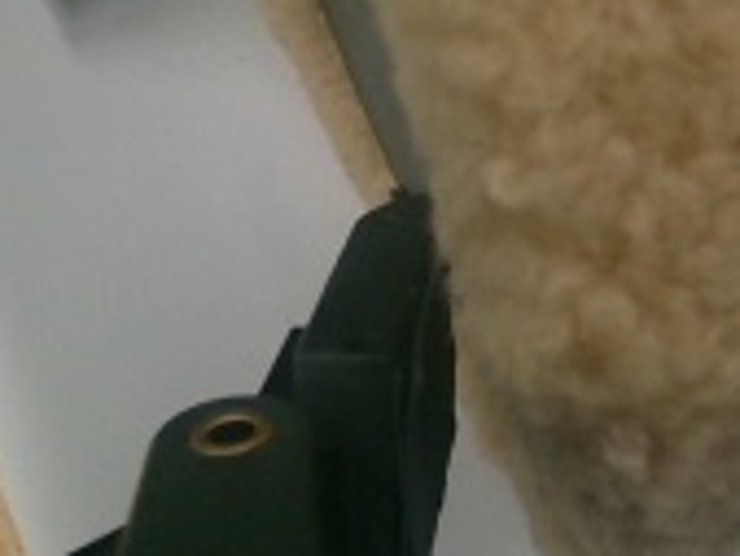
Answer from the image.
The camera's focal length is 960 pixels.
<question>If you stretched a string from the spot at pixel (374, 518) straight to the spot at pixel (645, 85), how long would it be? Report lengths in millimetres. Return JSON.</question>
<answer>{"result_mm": 39}</answer>
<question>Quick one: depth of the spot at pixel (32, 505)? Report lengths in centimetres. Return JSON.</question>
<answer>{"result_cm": 16.1}</answer>
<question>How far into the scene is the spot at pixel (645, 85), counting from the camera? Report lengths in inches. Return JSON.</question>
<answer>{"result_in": 2.5}</answer>
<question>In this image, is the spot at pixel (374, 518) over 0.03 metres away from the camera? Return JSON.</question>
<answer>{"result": true}</answer>
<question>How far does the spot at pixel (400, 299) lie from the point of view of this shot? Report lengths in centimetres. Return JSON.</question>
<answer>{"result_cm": 8.0}</answer>
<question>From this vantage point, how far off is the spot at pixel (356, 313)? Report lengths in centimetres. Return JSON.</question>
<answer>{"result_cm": 7.9}</answer>
